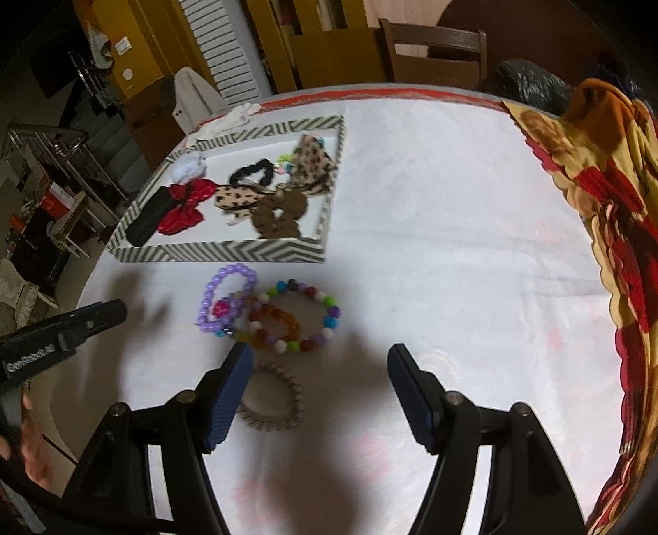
Is the gap between the camera and the striped tray near (x=222, y=252) smaller than 0.5 m? True or false?
True.

From where this photo was taken, how far away is the point at (x=116, y=198), in metres? Digits only.
1.687

How far does the striped tray near (x=222, y=252) sit from the point at (x=116, y=198), in metres? Digits only.
2.411

Find the difference in distance from the camera, the point at (x=105, y=233) versus the point at (x=324, y=442). Use metres. Digits only.
1.689

What is the Euclidean distance between the point at (x=390, y=426) and the point at (x=342, y=353), in metres? Digits only.
0.066

distance from camera to the point at (x=390, y=426), in metres? Digits only.
0.150

Tell me the distance from the viewpoint to the point at (x=448, y=116). Use metres. Digits only.
0.326

